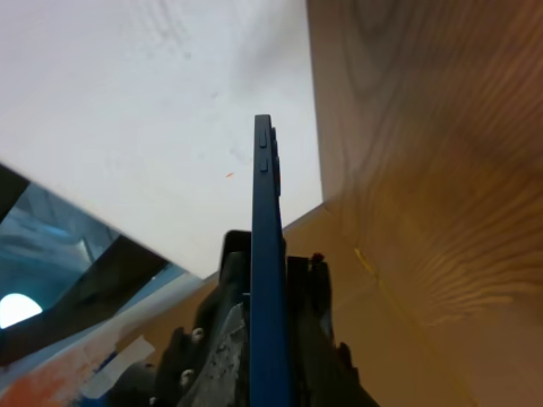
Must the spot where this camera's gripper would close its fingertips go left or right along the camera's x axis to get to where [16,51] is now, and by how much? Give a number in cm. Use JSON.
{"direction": "left", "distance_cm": 19.0}

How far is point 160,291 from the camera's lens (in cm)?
84.1

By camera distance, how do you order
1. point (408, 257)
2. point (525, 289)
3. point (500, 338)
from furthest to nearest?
point (408, 257) > point (500, 338) > point (525, 289)

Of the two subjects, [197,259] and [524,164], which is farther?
[197,259]

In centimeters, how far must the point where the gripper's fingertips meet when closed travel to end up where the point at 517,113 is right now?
22.8

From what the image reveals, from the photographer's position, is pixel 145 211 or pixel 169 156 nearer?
pixel 169 156

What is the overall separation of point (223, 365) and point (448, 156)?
312 millimetres

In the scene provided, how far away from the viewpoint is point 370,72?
1.176ft

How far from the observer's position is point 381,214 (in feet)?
1.866

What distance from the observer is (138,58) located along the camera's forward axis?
1.078 feet

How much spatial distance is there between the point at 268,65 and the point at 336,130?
5.95 inches

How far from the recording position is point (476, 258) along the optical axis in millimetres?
386

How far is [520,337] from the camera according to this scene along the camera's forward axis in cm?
39.7

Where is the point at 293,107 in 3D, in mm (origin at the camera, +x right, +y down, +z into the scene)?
(31, -136, 523)

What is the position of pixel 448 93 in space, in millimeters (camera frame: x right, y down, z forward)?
(132, -83, 277)

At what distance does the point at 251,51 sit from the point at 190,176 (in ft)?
0.656

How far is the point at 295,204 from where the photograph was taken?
81.7cm

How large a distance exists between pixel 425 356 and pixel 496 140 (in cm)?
64.4

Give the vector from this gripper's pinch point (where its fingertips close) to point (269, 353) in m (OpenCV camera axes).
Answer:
(0.003, -0.004, -0.021)

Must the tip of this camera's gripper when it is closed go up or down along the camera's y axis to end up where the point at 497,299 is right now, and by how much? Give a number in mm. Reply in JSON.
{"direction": "down", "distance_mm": 67}

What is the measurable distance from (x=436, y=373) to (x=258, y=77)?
0.688 meters

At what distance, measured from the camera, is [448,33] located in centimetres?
24.4

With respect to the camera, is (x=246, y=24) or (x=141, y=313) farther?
(x=141, y=313)

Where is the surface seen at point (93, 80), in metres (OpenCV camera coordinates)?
(-0.160, -0.110, 0.322)

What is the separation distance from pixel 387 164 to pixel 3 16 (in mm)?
393

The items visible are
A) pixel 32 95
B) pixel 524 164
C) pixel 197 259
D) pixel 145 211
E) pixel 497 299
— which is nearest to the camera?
pixel 524 164

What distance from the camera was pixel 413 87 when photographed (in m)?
0.312
